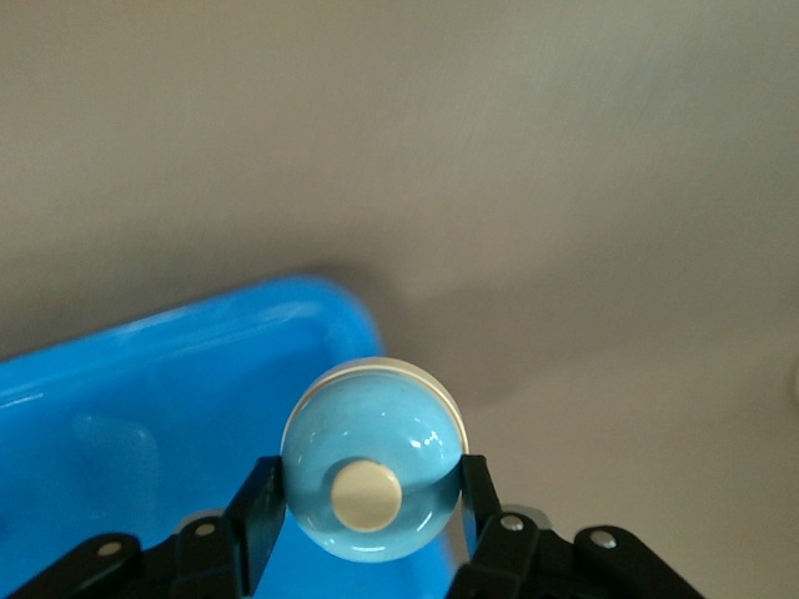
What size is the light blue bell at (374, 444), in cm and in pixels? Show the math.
True size ≈ 6.1 cm
Edge pixels: (374, 358), (374, 562)
Size in pixels = 562 − 358 = 204 px
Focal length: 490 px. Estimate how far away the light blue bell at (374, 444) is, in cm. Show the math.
Distance = focal length × true size / size in pixels = 490 × 6.1 / 204 = 14.7 cm
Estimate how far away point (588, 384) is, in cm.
25.7
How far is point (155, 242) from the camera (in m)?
0.231
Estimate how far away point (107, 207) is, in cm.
22.6
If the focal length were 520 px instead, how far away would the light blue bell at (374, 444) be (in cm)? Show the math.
Distance = focal length × true size / size in pixels = 520 × 6.1 / 204 = 15.5 cm
